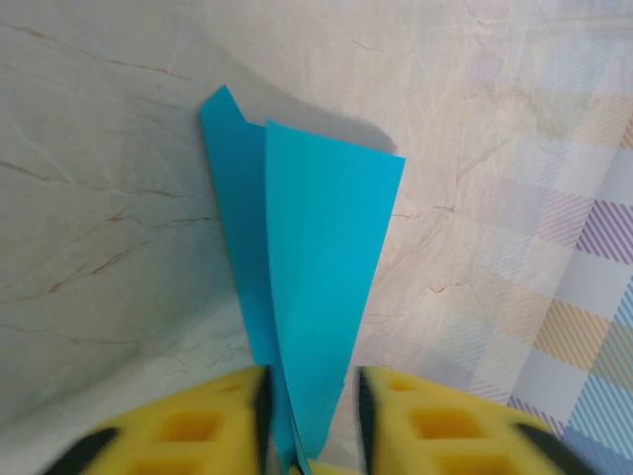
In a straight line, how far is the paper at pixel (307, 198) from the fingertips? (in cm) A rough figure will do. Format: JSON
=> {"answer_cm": 5}
